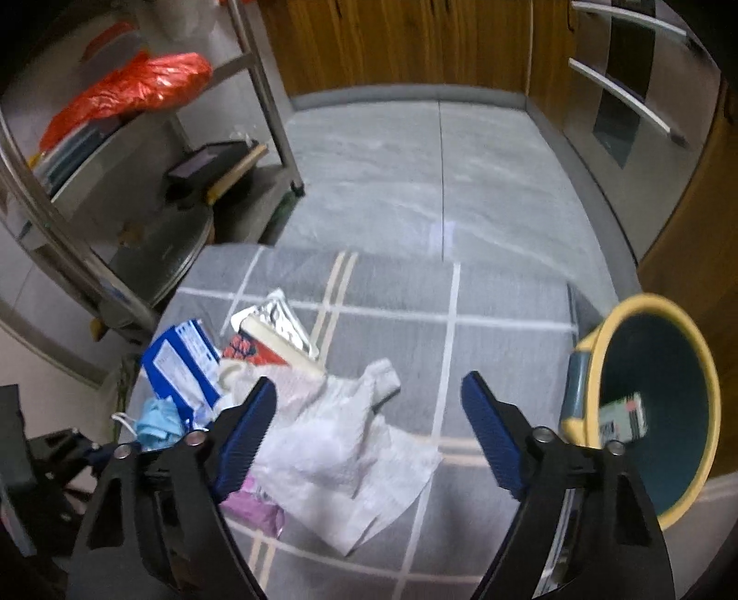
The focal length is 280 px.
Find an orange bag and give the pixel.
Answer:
[133, 87]

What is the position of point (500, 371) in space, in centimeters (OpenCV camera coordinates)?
(11.9, 6.0, 23.4)

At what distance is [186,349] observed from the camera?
0.252 meters

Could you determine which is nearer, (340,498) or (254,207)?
(340,498)

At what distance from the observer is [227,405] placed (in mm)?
195

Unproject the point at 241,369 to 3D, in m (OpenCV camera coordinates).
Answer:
(-0.109, 0.054, 0.217)

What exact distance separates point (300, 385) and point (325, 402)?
0.029 metres

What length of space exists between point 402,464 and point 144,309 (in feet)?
1.297

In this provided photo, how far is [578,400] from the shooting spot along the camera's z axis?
7.14 inches

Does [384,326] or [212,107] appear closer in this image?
[384,326]

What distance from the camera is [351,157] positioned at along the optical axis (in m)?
0.879

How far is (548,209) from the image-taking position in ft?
2.109

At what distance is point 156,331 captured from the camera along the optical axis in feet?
1.057

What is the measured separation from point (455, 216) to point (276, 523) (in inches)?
27.43

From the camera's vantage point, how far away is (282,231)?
71.9 centimetres

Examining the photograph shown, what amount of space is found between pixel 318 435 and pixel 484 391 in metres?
0.159

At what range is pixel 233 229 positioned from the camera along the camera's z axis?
57.9 cm

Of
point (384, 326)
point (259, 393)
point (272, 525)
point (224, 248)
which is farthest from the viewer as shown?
point (224, 248)

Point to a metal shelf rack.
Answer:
(115, 184)

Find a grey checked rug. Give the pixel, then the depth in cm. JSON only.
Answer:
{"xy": [392, 286], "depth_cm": 29.6}

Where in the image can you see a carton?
[622, 415]

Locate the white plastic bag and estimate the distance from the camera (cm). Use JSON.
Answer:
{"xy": [350, 442], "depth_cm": 19.9}
